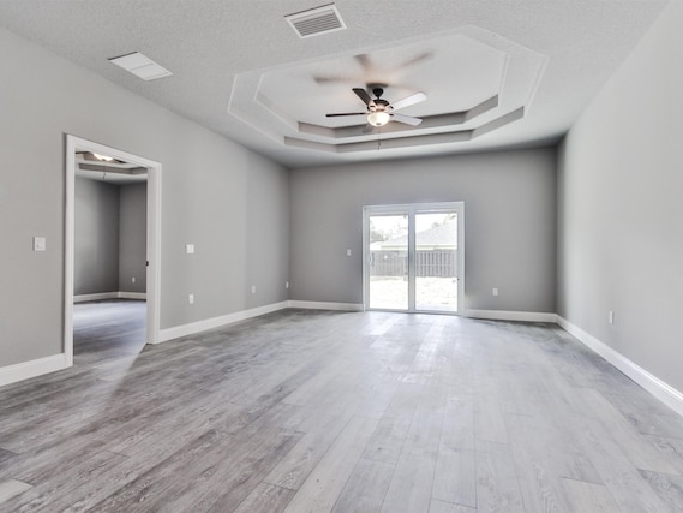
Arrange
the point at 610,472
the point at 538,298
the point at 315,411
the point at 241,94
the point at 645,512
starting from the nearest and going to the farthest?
1. the point at 645,512
2. the point at 610,472
3. the point at 315,411
4. the point at 241,94
5. the point at 538,298

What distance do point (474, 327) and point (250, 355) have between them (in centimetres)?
326

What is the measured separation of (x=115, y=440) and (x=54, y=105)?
3020 millimetres

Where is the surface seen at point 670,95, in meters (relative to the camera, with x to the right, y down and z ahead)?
(2.32, -1.13, 2.40)

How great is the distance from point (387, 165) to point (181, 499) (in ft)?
19.6

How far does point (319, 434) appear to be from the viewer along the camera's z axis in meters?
2.04

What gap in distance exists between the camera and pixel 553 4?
2418mm

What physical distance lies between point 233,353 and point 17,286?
188cm

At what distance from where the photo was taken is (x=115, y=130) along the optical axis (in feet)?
12.6

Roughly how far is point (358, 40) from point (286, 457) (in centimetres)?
309

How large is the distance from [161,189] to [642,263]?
16.5ft

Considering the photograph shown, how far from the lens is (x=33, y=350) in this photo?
312cm

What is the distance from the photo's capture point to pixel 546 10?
2.48 metres

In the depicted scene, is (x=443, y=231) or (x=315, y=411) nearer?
(x=315, y=411)

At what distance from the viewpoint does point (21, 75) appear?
3.04 metres

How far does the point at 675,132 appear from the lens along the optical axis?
2334 mm

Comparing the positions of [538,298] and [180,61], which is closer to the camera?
[180,61]

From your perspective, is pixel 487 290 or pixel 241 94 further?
pixel 487 290

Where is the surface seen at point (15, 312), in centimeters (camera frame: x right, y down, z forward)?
(-269, 47, 301)

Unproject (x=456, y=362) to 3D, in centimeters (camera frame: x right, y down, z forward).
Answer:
(114, 104, 343)

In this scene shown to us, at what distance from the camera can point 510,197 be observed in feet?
19.1

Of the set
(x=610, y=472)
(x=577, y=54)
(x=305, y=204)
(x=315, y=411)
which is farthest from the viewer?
(x=305, y=204)

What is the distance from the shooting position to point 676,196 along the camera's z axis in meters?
2.33
